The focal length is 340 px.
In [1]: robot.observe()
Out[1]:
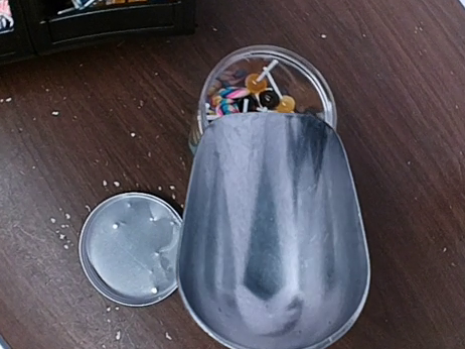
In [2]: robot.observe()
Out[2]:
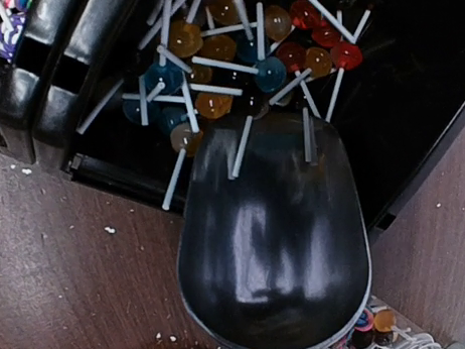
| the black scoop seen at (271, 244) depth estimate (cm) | 10.5 |
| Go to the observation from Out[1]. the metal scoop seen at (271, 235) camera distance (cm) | 10.6 |
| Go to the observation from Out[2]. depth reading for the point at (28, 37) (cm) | 5.8 |
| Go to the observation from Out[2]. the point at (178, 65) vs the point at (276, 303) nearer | point at (276, 303) |
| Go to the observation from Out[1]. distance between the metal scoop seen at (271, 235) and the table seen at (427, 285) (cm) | 29.6 |
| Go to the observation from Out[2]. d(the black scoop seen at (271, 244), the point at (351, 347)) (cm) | 13.1 |
